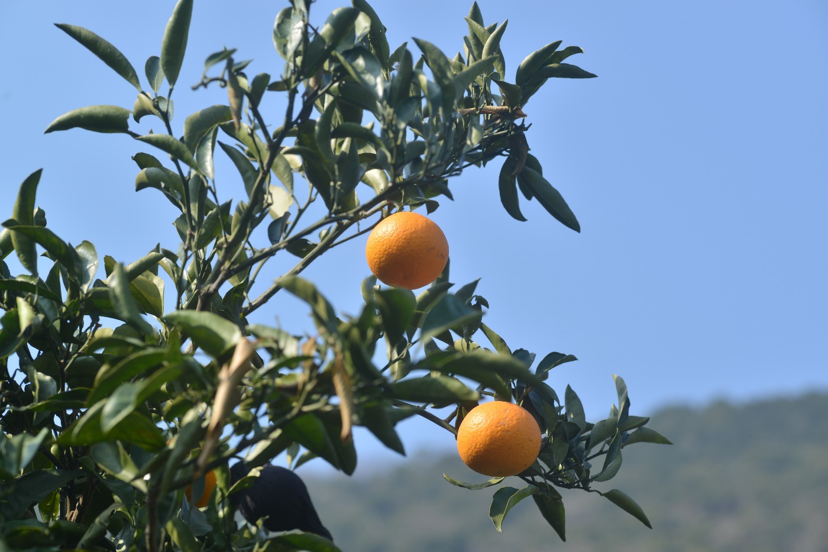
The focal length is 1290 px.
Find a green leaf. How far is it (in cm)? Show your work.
Position in the image: (26, 219)
Edge pixels: (24, 268), (30, 174)
Apparent size = sqrt((30 - 24)^2 + (268 - 174)^2) = 94 px
Actual size ≈ 7.8 cm
Distance from the camera = focal length * actual size / apparent size = 1290 * 7.8 / 94 = 107.0 cm
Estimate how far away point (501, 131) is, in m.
1.181
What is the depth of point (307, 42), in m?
1.008
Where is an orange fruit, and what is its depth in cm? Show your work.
Position in the image: (407, 250)
Edge pixels: (365, 249), (448, 251)
Apparent size = sqrt((448 - 365)^2 + (251 - 249)^2) = 83 px
Actual size ≈ 7.3 cm
Distance from the camera = focal length * actual size / apparent size = 1290 * 7.3 / 83 = 113.5 cm
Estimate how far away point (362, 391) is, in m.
0.882
